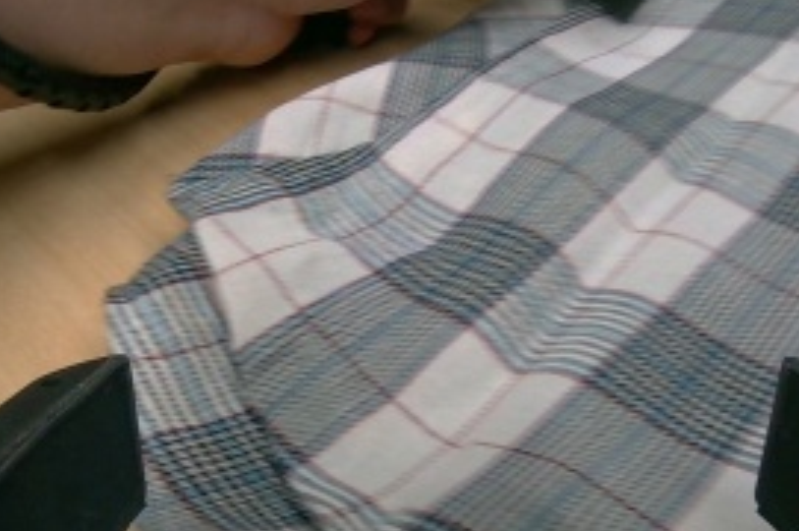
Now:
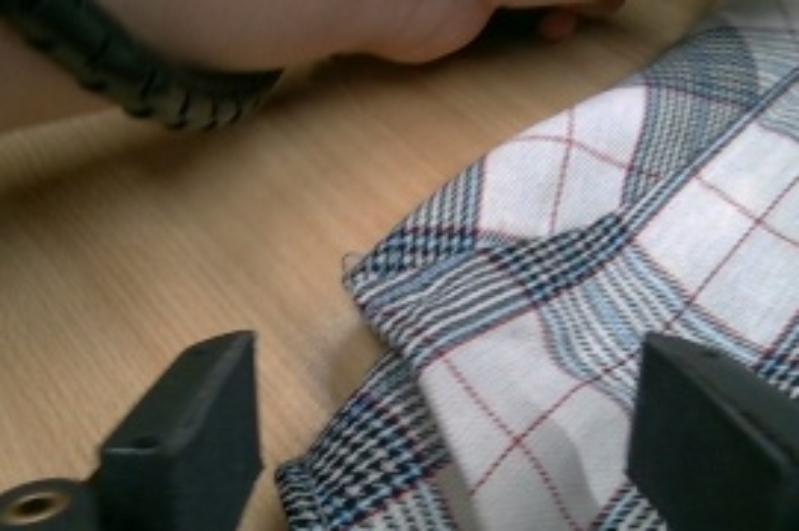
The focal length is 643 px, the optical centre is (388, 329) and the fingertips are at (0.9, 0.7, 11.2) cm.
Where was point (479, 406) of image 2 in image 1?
[237, 243]
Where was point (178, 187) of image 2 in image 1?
[81, 164]
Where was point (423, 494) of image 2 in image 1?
[192, 285]
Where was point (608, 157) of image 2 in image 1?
[362, 107]
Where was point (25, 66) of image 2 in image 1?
out of view
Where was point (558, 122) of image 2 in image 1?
[324, 88]
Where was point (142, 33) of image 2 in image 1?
[18, 45]
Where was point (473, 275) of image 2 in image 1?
[248, 179]
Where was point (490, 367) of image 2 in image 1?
[250, 226]
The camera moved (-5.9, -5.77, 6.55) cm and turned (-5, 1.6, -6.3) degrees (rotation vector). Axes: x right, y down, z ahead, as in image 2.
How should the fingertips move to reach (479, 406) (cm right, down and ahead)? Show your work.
Same point in image 1: (237, 243)
Lens distortion: small
Corrected for the turn = (237, 243) rotated by (5, -1.6, 6.3) degrees = (229, 167)
Shift in x = 229 - 479 = -250 px
Pixels from centre = 229 - 388 = -159 px
Depth = (focal length * move right - pixels from centre * move ahead) / shift = (643 * (-5.9) - (-159) * 6.55) / (-250) = (-3793.7 - (-1041.45)) / (-250) = -2752.25 / (-250) = 11.0 cm
Right of the camera = (x - centre x) * depth / focal length = (479 - 388) * 11.0 / 643 = 1.6 cm
Down from the camera = (y - centre y) * depth / focal length = (406 - 329) * 11.0 / 643 = 1.3 cm
Offset = (right, down, depth) - fingertips = (1.6, 1.3, 11.0) - (0.9, 0.7, 11.2) = (0.7, 0.6, -0.2) cm
Would the fingertips close on that exact spot? yes
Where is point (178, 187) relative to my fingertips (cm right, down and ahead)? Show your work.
Same point in image 1: (81, 164)
Lens distortion: small
Corrected for the turn = (81, 164) rotated by (5, -1.6, 6.3) degrees = (73, 64)
Shift in y = 64 - 187 = -123 px
Pixels from centre = 64 - 329 = -265 px
Depth = (focal length * move down - pixels from centre * move ahead) / shift = (643 * (-5.77) - (-265) * 6.55) / (-123) = (-3710.11 - (-1735.75)) / (-123) = -1974.36 / (-123) = 16.1 cm
Right of the camera = (x - centre x) * depth / focal length = (178 - 388) * 16.1 / 643 = -5.3 cm
Down from the camera = (y - centre y) * depth / focal length = (187 - 329) * 16.1 / 643 = -3.6 cm
Offset = (right, down, depth) - fingertips = (-5.3, -3.6, 16.1) - (0.9, 0.7, 11.2) = (-6.2, -4.3, 4.9) cm
Would the fingertips close on that exact spot? no
